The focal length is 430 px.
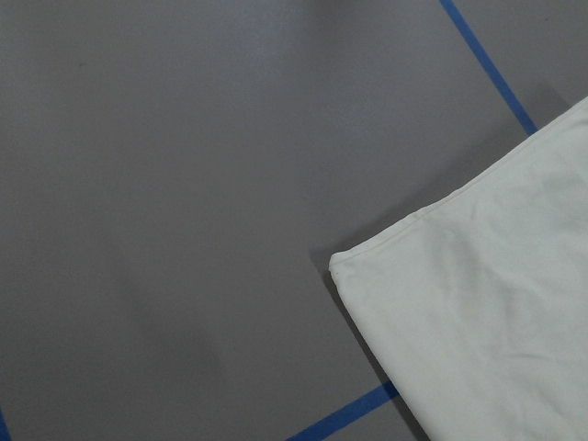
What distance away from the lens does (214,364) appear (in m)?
0.255

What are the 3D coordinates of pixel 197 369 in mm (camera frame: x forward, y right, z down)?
(253, -57, 87)

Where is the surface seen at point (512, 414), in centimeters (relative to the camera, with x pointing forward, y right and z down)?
(26.2, 13.4, 11.8)

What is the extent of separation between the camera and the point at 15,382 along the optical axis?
241 mm

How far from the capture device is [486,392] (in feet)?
0.866

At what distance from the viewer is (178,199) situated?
0.278 metres

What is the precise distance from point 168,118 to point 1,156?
10.8cm

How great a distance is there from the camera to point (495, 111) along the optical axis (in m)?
0.322

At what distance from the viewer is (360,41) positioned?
12.78 inches

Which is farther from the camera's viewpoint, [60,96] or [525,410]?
[60,96]

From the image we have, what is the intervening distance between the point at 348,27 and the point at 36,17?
0.742 ft

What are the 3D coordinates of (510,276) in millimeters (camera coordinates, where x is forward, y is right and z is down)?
(289, 146, 36)

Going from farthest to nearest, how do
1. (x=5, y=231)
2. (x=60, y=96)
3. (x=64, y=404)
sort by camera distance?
(x=60, y=96) > (x=5, y=231) > (x=64, y=404)

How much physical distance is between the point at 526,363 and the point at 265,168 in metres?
0.210

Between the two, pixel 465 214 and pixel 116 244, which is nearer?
pixel 116 244

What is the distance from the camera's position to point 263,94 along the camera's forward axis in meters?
0.304

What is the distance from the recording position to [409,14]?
1.103ft

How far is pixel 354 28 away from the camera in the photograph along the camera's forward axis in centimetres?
32.7

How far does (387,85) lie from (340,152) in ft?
0.217

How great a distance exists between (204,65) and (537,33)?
26.8 centimetres

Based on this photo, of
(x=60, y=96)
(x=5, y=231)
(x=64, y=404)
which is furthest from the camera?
(x=60, y=96)

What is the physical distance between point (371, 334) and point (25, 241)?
22.2 cm

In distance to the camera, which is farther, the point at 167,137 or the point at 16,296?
the point at 167,137
